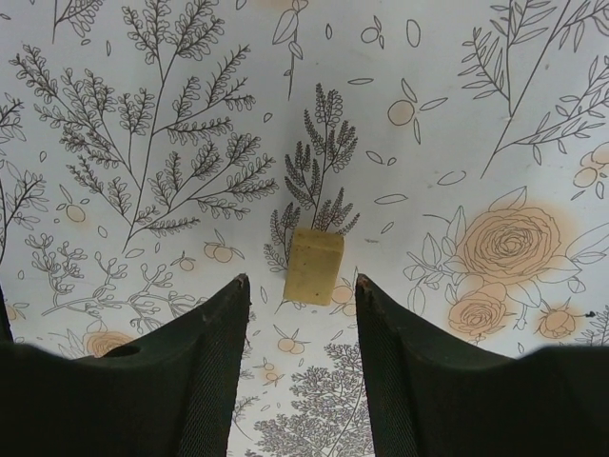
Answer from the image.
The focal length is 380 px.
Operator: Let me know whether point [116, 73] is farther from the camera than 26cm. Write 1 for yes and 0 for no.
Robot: 0
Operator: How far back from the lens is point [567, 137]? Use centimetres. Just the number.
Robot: 13.4
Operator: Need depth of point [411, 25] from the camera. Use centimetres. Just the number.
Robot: 11.9
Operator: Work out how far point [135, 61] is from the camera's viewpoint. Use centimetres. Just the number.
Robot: 13.2
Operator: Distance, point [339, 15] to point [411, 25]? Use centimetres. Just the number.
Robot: 2.3
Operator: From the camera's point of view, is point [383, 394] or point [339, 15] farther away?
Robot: point [339, 15]
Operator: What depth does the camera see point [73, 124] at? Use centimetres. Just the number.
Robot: 14.7
